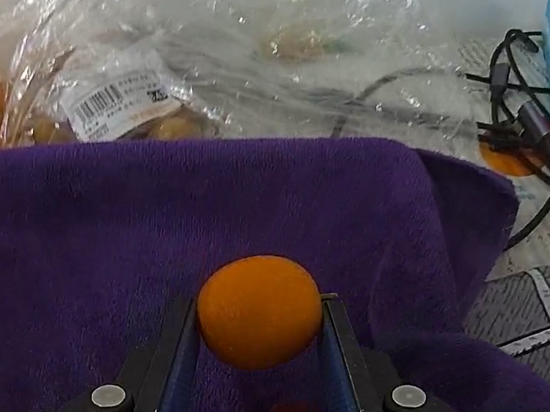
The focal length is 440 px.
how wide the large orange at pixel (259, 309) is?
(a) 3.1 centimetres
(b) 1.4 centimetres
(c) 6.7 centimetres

(a)

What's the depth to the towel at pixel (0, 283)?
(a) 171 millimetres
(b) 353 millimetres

(a)

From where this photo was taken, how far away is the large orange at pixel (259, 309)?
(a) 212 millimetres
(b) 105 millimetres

(b)

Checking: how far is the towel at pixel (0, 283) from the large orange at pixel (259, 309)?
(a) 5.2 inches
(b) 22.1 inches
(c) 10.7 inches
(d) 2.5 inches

(a)

